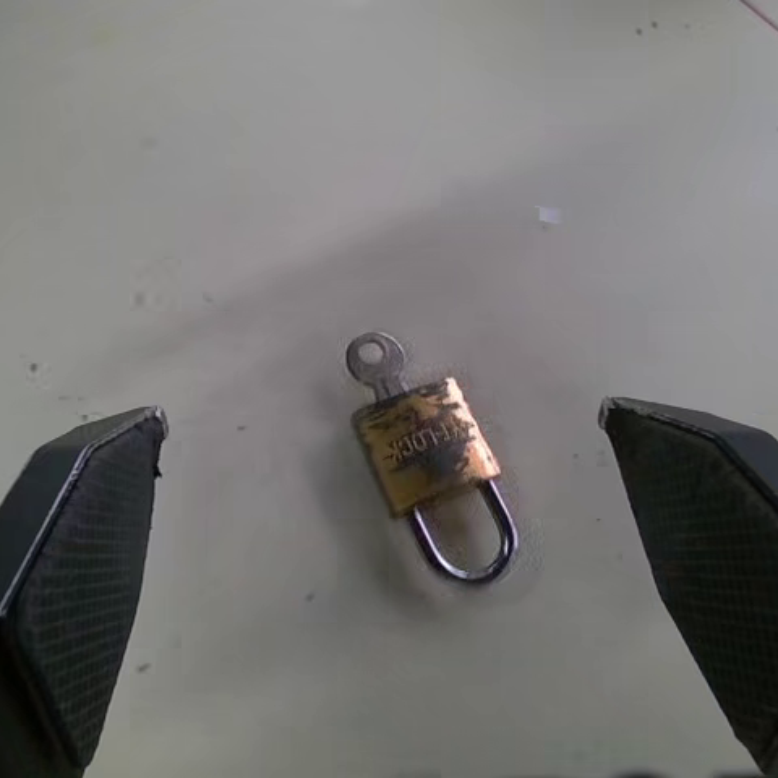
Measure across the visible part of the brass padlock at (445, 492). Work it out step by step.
Actual size ≈ 5.2 cm
Edge pixels: (375, 332), (486, 583)
Size in pixels = √((486 - 375)² + (583 - 332)²) = 274 px
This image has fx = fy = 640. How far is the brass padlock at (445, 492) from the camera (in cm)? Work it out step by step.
Distance = focal length × actual size / size in pixels = 640 × 5.2 / 274 = 12.1 cm
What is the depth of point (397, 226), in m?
0.140
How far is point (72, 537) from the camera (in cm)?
6.8
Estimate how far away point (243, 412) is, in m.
0.126
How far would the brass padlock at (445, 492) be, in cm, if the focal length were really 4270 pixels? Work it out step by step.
Distance = focal length × actual size / size in pixels = 4270 × 5.2 / 274 = 81.0 cm
